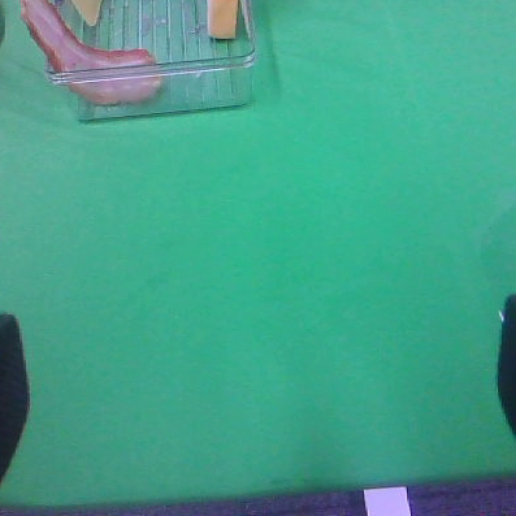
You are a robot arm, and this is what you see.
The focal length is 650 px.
- Is the bacon strip at (68, 55) to your left, gripper-wise? Return JSON.
- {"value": true}
- How far must I push the gripper forward so the fingertips line up with the bacon strip at (68, 55) (millimetres)? A rough figure will do. Return JSON.
- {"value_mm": 323}
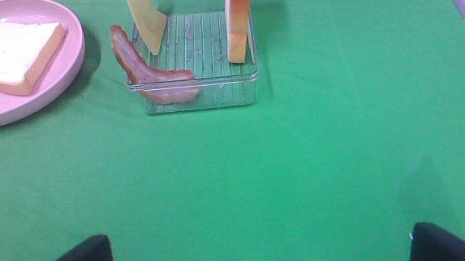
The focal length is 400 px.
- Is the bread slice at (234, 32) to your left, gripper-wise? Return JSON.
- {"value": true}
- How far must I push the gripper forward so the fingertips line up with the bacon strip at (140, 73) (millimetres)? A rough figure will do. Return JSON.
- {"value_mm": 323}
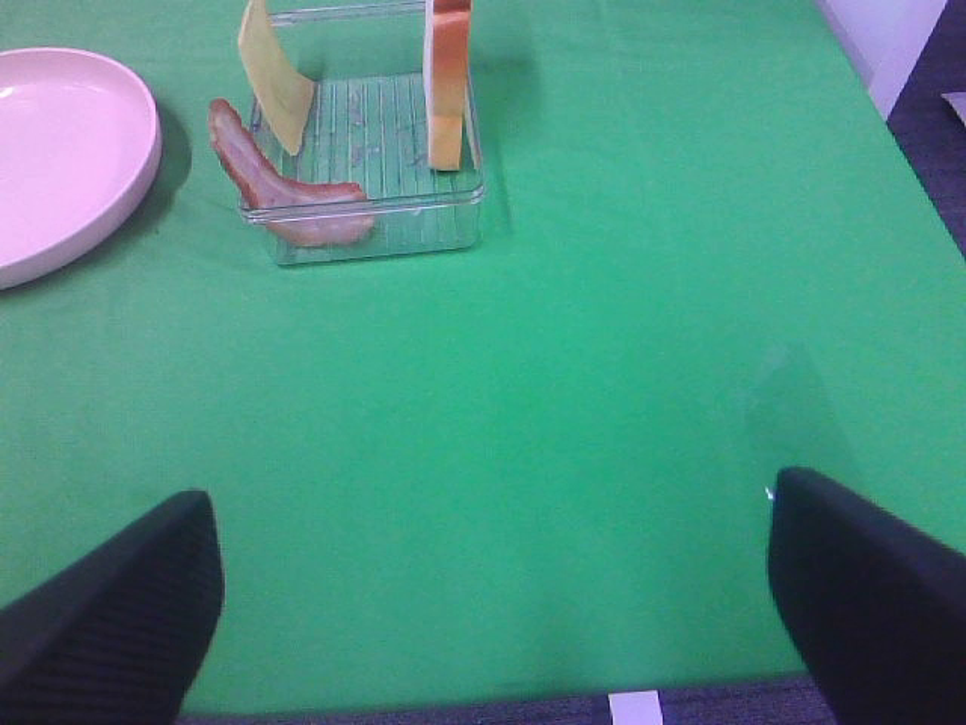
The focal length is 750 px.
- Is the bacon strip at (263, 188) to your left, gripper-wise? Return JSON.
- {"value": true}
- How far must I push the gripper forward so the fingertips line up with the bacon strip at (263, 188) (millimetres)? A rough figure will do. Return JSON.
- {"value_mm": 320}
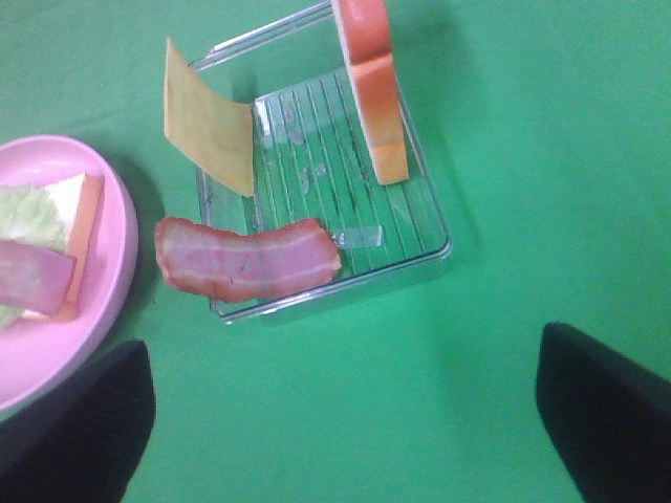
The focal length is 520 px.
- Is the bread slice at (362, 20) to your left, gripper-wise? Return JSON.
- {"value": false}
- How far must I push the gripper forward so the fingertips line up with the bread slice at (362, 20) (millimetres)? A rough figure will do. Return JSON.
- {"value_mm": 146}
